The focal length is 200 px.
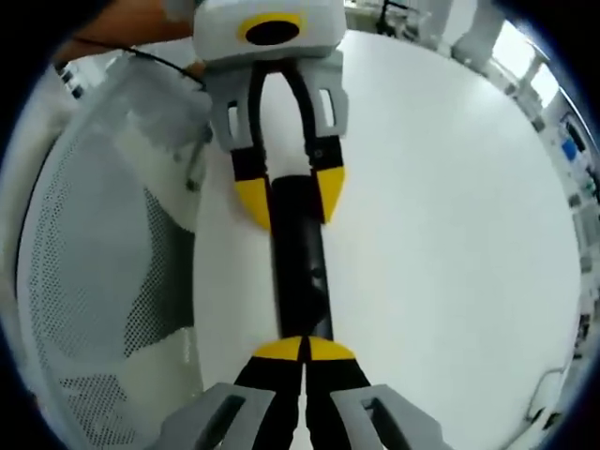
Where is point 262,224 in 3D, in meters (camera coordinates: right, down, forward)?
(-0.031, -0.012, 0.153)

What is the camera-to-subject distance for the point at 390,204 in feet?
0.558

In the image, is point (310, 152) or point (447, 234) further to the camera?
point (447, 234)

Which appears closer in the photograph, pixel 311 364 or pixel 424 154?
pixel 311 364

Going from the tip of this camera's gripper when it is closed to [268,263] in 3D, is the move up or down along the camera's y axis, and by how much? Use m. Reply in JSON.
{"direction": "up", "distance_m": 0.036}

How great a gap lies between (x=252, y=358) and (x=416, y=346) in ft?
0.474

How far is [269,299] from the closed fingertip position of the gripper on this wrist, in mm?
45

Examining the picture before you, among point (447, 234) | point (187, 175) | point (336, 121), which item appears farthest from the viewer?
point (187, 175)

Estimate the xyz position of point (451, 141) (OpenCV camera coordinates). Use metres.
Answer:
(0.210, -0.139, 0.193)

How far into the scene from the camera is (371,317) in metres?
0.146

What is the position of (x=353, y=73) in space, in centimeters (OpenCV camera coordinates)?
(8.7, -27.6, 23.4)

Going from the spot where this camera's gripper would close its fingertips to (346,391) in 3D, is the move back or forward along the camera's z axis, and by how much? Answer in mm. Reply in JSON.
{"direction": "back", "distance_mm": 77}

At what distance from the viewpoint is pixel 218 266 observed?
0.160m

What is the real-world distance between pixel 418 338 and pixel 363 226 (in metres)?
0.115

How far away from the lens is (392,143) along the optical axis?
0.189 m

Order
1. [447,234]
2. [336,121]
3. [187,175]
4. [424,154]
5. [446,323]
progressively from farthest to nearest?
[187,175]
[424,154]
[447,234]
[446,323]
[336,121]

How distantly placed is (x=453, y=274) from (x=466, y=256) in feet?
0.095

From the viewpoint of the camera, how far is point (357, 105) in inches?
8.18

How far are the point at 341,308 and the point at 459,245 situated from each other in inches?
5.54

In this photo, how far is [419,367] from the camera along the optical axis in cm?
13.0

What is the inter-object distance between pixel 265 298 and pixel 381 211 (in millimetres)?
125

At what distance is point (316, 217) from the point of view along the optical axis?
15.7cm

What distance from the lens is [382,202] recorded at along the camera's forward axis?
17.1cm

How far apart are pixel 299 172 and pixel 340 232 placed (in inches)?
2.70

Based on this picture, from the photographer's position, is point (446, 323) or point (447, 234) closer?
point (446, 323)

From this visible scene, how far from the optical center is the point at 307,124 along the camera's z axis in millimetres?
118

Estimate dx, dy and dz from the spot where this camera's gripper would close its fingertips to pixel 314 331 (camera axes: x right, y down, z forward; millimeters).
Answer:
(-2, 10, 5)
